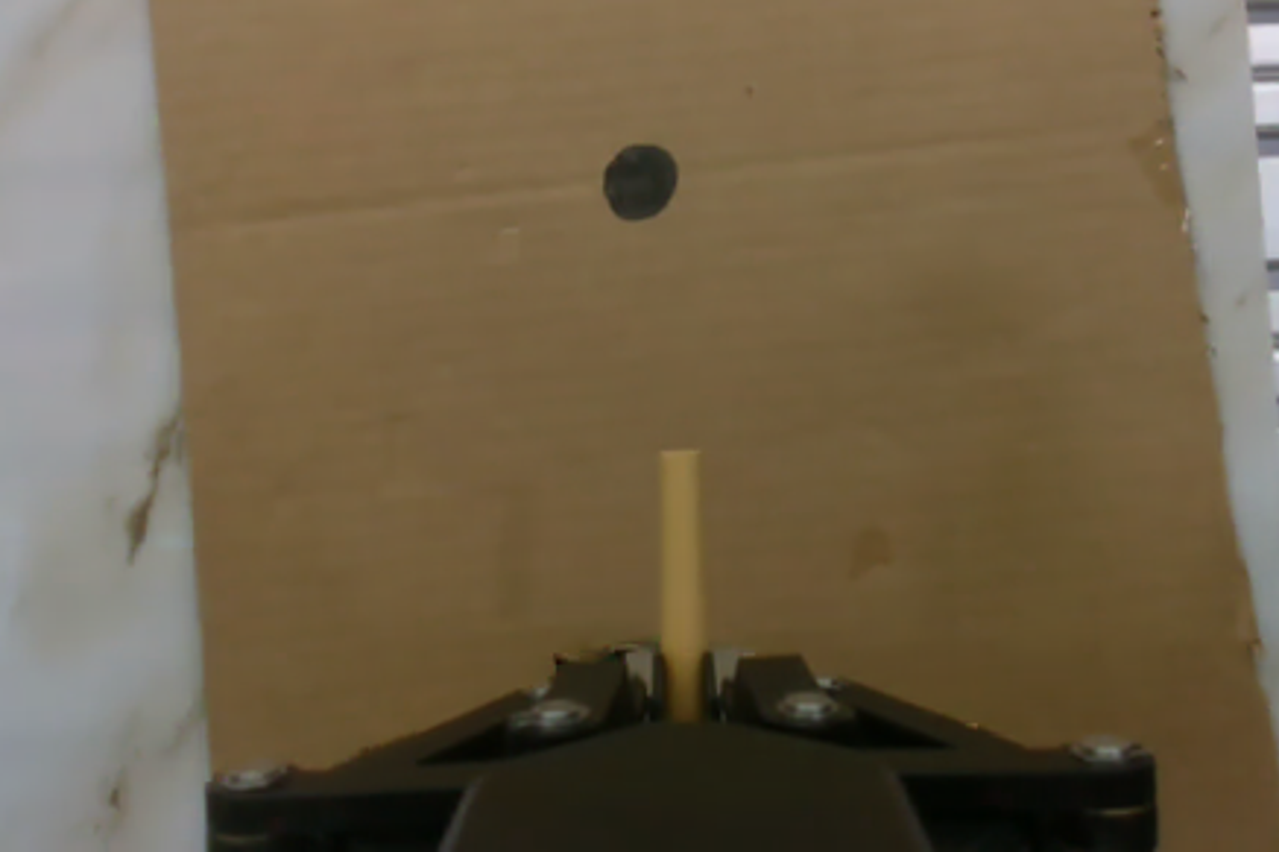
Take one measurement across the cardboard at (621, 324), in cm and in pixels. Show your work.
True size ≈ 28.8 cm
Opposite edges: (182, 324), (1198, 324)
Apparent size = 1198 − 182 = 1016 px
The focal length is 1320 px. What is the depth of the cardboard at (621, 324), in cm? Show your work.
Depth = focal length × true size / apparent size = 1320 × 28.8 / 1016 = 37.4 cm
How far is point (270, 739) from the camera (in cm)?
36.0
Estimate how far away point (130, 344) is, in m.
0.37
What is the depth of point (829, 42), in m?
0.38
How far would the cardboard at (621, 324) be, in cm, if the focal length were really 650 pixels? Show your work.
Depth = focal length × true size / apparent size = 650 × 28.8 / 1016 = 18.4 cm
